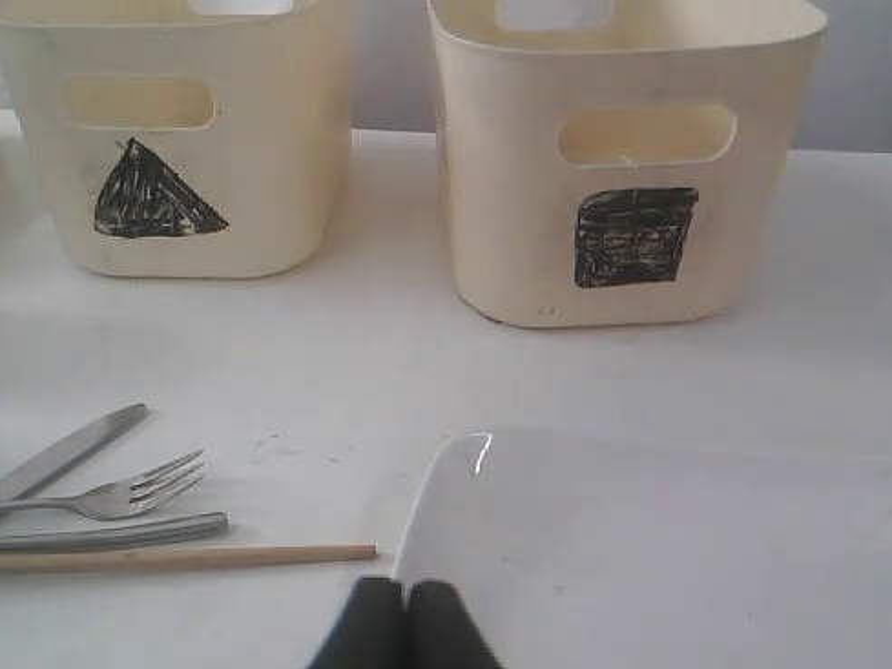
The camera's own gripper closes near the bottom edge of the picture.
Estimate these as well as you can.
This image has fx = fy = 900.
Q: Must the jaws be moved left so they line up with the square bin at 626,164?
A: No.
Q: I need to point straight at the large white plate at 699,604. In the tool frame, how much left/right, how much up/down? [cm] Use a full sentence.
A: Aligning the claw with the large white plate at 699,604 in the gripper's own frame takes 11 cm right and 11 cm down.
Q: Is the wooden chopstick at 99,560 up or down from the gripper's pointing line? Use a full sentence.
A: For pointing at the wooden chopstick at 99,560, the required vertical shift in the gripper frame is down.
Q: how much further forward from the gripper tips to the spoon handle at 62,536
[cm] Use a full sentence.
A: To be level with the spoon handle at 62,536, the gripper must still advance 23 cm.
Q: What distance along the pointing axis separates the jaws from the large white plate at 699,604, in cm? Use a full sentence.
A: Only counting the approach direction, the large white plate at 699,604 is forward of the fingertip plane by 18 cm.
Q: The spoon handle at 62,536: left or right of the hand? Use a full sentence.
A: To bring the tool in line with the spoon handle at 62,536, nudge it left.
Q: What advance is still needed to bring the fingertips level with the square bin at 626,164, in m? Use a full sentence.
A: The gripper's remaining advance to be level with the square bin at 626,164 is 0.32 m.
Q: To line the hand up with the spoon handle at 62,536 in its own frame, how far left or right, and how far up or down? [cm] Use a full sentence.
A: To center the spoon handle at 62,536 on the tool axis, the gripper moves 14 cm left and 11 cm down.
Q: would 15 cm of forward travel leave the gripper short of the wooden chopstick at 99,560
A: Yes.
